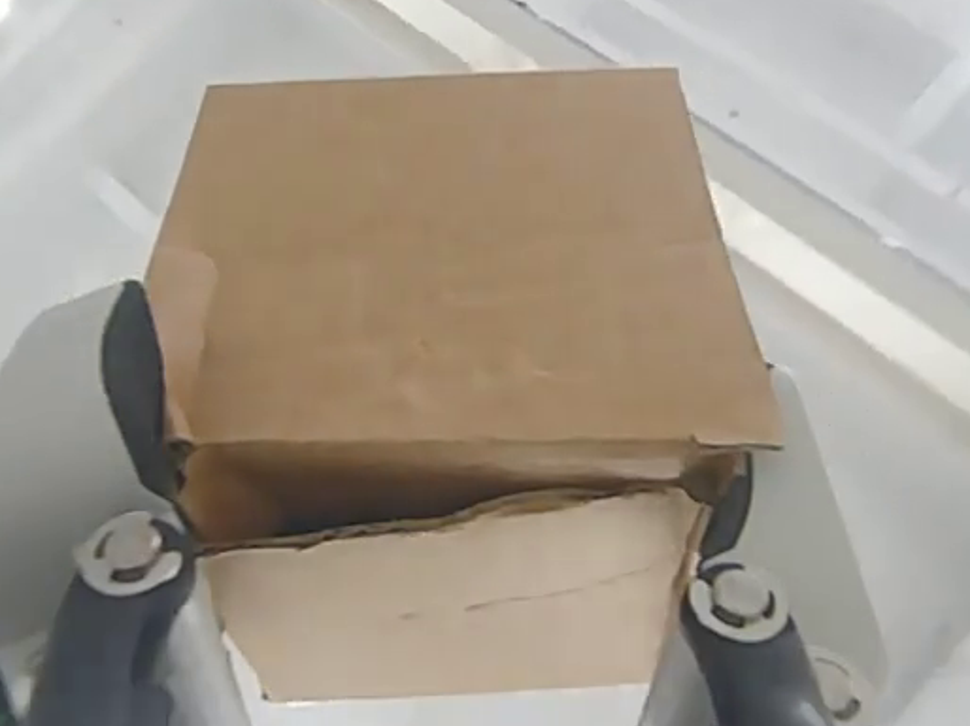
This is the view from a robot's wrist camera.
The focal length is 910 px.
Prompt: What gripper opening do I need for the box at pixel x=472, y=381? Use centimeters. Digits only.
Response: 7.3

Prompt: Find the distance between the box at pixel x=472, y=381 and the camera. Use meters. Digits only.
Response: 0.109

